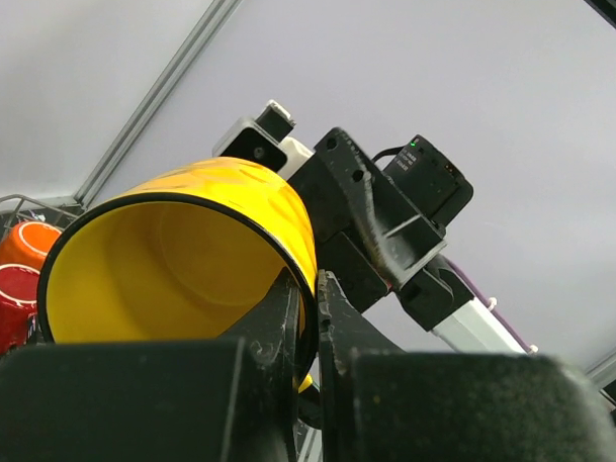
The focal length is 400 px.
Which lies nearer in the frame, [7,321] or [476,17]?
[7,321]

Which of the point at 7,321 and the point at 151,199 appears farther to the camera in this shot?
the point at 7,321

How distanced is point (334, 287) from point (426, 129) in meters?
0.690

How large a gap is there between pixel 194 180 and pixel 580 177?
2.582 ft

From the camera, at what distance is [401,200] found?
0.236 meters

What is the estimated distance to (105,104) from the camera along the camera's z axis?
76.3 cm

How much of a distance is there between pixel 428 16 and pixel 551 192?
1.305 feet

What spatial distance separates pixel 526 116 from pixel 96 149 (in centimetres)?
86.2

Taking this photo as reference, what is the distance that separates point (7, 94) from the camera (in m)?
0.586

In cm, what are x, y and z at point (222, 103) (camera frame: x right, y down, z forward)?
(-18.0, -26.8, 83.0)

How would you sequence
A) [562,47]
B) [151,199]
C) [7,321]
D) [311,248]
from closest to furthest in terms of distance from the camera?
[151,199]
[311,248]
[7,321]
[562,47]

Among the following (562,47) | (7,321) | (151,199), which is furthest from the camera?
(562,47)

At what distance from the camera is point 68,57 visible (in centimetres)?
61.8

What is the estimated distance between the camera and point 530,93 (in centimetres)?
69.8

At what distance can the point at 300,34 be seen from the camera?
2.533ft

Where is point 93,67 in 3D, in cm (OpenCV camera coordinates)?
(-36.5, -27.9, 67.2)

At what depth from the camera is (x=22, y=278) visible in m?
0.516

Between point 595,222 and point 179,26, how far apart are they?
86.7 centimetres

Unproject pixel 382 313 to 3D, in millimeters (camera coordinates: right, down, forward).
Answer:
(158, 175, 828)

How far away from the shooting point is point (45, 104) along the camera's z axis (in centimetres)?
65.1

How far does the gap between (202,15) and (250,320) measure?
0.855 m

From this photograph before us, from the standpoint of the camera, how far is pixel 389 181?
24.0 cm

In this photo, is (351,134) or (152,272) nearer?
(152,272)
